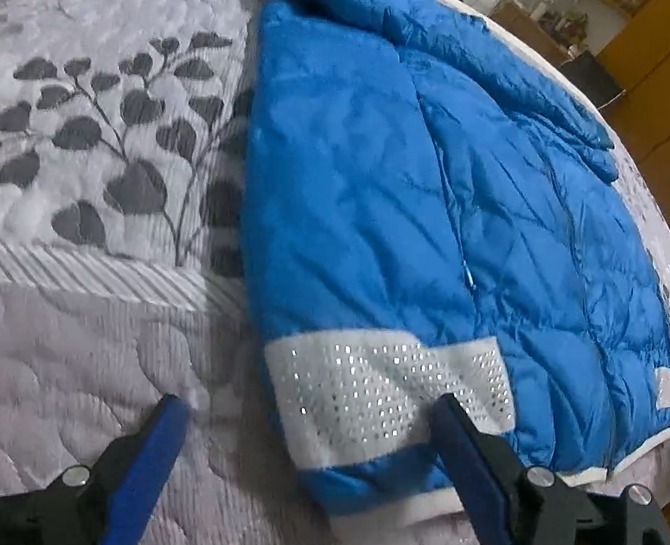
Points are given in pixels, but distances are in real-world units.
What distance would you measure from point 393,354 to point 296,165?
0.083m

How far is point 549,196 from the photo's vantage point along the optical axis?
243mm

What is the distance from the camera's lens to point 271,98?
6.72 inches

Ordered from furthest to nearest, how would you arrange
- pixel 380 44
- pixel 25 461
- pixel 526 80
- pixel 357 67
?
pixel 526 80
pixel 380 44
pixel 357 67
pixel 25 461

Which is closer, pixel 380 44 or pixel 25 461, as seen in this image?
pixel 25 461

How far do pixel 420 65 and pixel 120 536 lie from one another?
31.1 centimetres

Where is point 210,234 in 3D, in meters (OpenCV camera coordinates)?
(-0.050, -0.016, 0.149)

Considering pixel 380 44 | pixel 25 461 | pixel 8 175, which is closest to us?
pixel 25 461

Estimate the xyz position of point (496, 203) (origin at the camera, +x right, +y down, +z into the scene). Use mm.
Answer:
(88, -39, 195)

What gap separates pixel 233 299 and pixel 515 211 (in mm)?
161

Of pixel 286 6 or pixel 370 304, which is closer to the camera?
pixel 370 304

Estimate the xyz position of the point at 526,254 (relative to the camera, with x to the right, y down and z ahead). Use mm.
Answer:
(103, -11, 189)

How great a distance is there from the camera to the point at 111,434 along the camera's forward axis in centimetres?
10.1

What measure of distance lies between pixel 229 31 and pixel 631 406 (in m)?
0.377

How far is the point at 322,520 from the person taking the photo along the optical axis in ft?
0.390

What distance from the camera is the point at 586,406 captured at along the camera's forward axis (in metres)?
0.171

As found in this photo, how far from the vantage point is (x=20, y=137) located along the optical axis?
0.124 meters

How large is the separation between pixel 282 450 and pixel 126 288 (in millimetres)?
81

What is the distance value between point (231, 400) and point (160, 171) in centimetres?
10.1

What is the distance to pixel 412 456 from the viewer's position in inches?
4.57

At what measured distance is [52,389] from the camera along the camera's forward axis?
0.099m

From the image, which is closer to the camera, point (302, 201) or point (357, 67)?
point (302, 201)

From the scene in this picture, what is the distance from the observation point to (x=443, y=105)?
228mm
